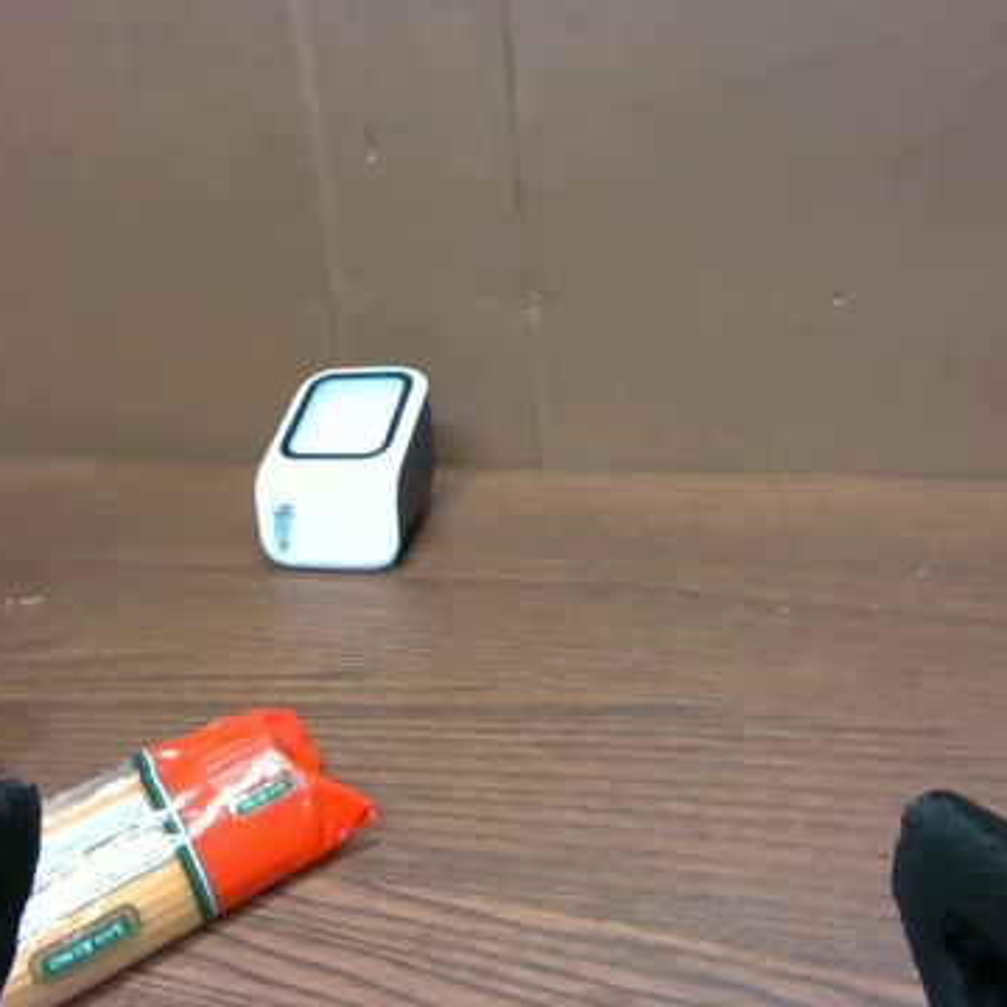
(1) Would the spaghetti bag at (200, 823) get closer to the centre if the camera's view shifted left?
(A) no (B) yes
Solution: B
(2) If the image were mirrored left to right before planning, on which side, left or right, would the spaghetti bag at (200, 823) appear?
(A) right (B) left
Solution: A
(3) In the picture, is moving to the white barcode scanner from the centre a move away from or towards the left edge?
(A) towards (B) away from
Solution: A
